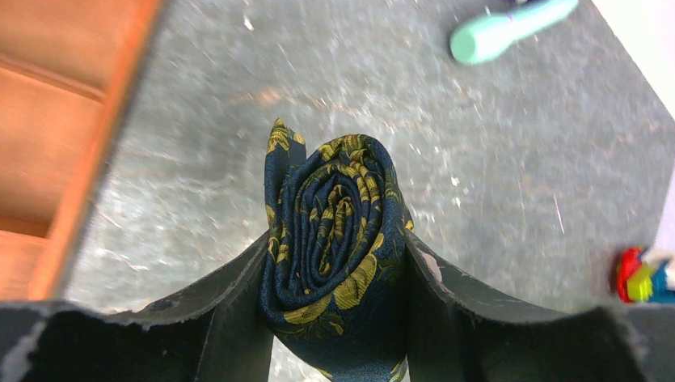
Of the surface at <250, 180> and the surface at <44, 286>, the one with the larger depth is the surface at <250, 180>.
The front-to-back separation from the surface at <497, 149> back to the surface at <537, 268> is 6.5cm.
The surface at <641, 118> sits 62.1cm from the camera.
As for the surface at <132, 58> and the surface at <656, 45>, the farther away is the surface at <656, 45>.
